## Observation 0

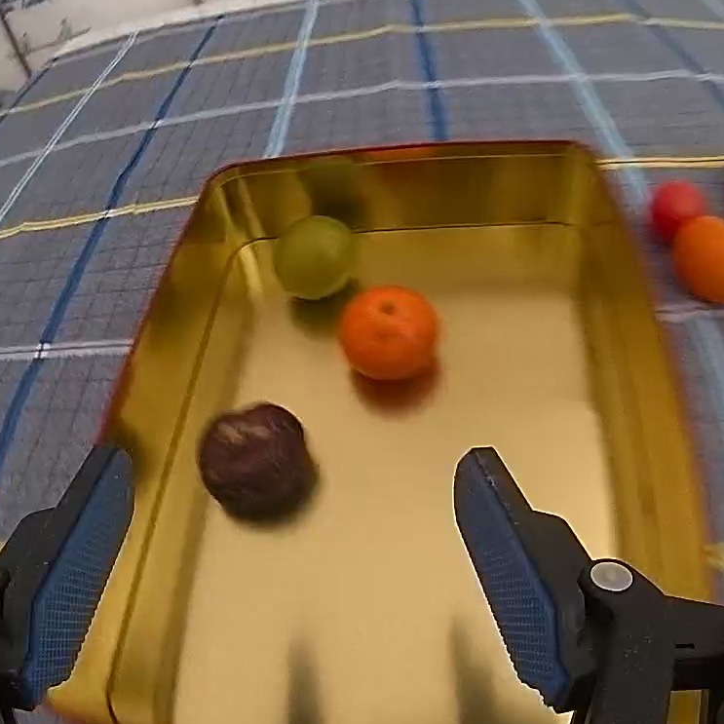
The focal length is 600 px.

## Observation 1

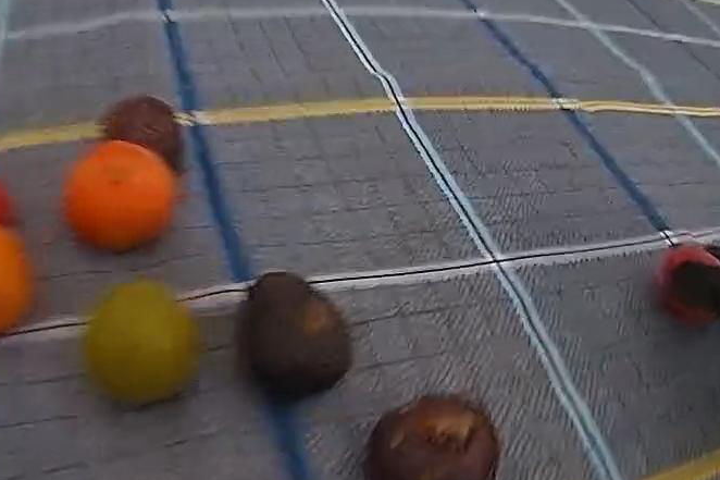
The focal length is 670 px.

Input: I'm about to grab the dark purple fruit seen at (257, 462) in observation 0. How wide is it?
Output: 1.5in
